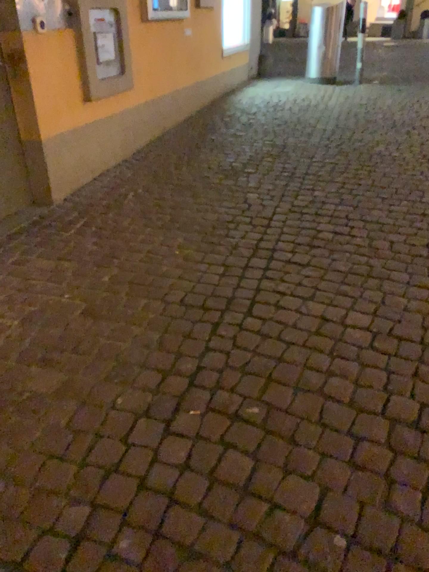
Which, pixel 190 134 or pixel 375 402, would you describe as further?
pixel 190 134

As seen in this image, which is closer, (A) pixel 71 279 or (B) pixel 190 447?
(B) pixel 190 447

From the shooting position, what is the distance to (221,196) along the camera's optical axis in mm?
3305

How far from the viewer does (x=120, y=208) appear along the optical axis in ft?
10.2

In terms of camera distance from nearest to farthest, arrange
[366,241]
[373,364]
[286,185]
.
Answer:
[373,364] < [366,241] < [286,185]

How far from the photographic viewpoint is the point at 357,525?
4.01ft

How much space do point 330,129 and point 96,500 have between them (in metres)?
4.42

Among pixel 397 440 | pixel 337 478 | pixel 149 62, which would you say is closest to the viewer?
pixel 337 478

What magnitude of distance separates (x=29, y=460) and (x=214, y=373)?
27.1 inches

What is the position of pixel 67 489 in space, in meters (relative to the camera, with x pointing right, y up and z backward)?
(-0.42, -0.61, -1.35)

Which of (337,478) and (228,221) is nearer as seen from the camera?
(337,478)

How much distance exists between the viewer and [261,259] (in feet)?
8.24

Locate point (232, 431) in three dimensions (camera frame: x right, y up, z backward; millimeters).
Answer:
(61, -493, -1519)

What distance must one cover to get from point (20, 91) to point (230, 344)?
2.12 meters

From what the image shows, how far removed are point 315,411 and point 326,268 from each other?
100 cm

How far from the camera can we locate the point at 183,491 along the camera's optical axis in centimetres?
134

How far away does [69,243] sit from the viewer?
268 centimetres

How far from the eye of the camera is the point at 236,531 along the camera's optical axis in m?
1.23

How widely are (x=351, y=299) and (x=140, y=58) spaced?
3.13m

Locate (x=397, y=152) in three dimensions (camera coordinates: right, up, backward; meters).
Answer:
(1.60, 1.11, -4.05)

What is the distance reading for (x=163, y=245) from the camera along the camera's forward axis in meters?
2.66

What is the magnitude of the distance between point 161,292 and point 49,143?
148 centimetres

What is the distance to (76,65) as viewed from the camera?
3189mm
